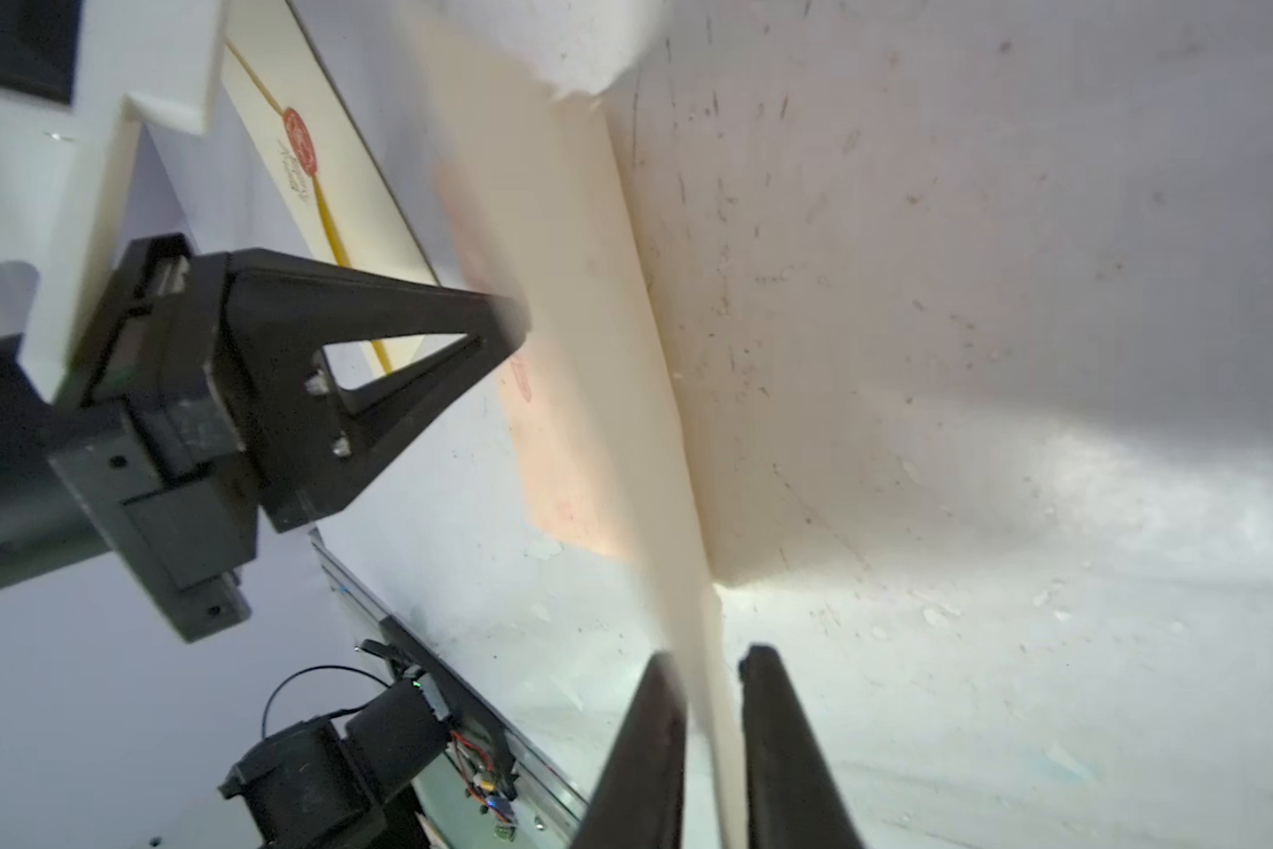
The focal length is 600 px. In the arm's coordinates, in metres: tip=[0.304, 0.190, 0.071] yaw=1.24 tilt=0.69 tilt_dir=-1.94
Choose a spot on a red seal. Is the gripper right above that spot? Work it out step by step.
Red seal: at (299, 137)
Spot straight below the gripper: (877, 490)
Gap right in the picture ≈ -0.300 m
Gap up in the picture ≈ 0.046 m
Picture right, in the arm's axes = (cos(yaw), sin(yaw)) = (cos(1.24), sin(1.24)) = (0.325, 0.946)
Picture up, in the arm's axes = (-sin(yaw), cos(yaw)) = (-0.946, 0.325)
Move = gap right × picture right + gap up × picture up = -0.300 × (0.325, 0.946) + 0.046 × (-0.946, 0.325) = (-0.141, -0.269) m
Target = tip + move = (0.304, 0.190) + (-0.141, -0.269) = (0.163, -0.079) m
Distance to move = √((-0.141)² + (-0.269)²) = 0.304 m
Lined up (within 0.02 m)? 0.304 ≥ 0.02, so no
